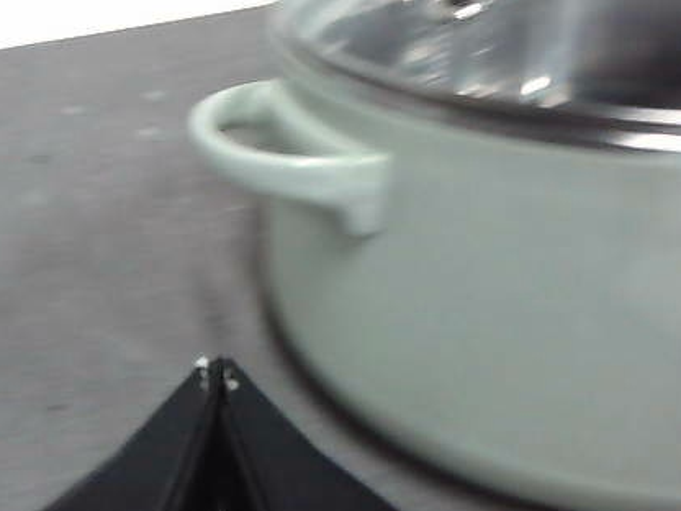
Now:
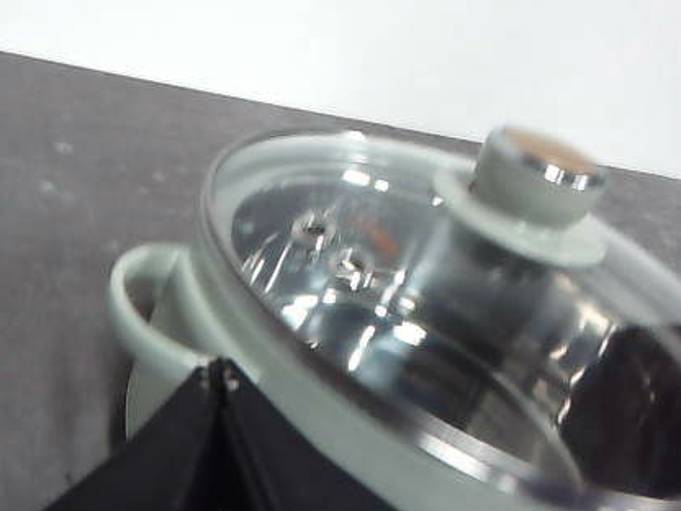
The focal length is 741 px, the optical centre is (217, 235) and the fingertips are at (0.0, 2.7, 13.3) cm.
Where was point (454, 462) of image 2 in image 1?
[674, 146]
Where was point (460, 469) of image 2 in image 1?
out of view
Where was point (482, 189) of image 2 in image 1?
out of view
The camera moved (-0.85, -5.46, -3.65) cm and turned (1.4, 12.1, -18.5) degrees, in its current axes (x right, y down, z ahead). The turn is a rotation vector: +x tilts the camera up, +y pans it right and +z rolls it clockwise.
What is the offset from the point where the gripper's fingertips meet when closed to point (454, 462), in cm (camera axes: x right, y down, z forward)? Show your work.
In image 1: (674, 146)
Lens distortion: small
Corrected for the turn = (674, 146) rotated by (-1.4, -12.1, 18.5) degrees = (484, 283)
Disparity in y = 283 - 462 = -179 px
Pixels from centre = 283 - 235 = 48 px
Depth = (focal length * move down - pixels from centre * move ahead) / disparity = (741 * (-5.46) - 48 * (-3.65)) / (-179) = (-4045.86 - (-175.2)) / (-179) = -3870.66 / (-179) = 21.6 cm
Right of the camera = (x - centre x) * depth / focal length = (454 - 217) * 21.6 / 741 = 6.9 cm
Down from the camera = (y - centre y) * depth / focal length = (462 - 235) * 21.6 / 741 = 6.6 cm
Offset = (right, down, depth) - fingertips = (6.9, 6.6, 21.6) - (0.0, 2.7, 13.3) = (6.9, 3.9, 8.3) cm
Is that point where the fingertips would close? no
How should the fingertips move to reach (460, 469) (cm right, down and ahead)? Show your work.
In image 1: out of view, so can't triangulate
Estimated depth ≈ 20.7 cm
Right of the camera = (x - centre x) * depth / focal length = (460 - 217) * 20.7 / 741 = 6.8 cm
Down from the camera = (y - centre y) * depth / focal length = (469 - 235) * 20.7 / 741 = 6.5 cm
Offset = (right, down, depth) - fingertips = (6.8, 6.5, 20.7) - (0.0, 2.7, 13.3) = (6.8, 3.8, 7.4) cm
Is that point where the fingertips would close? no
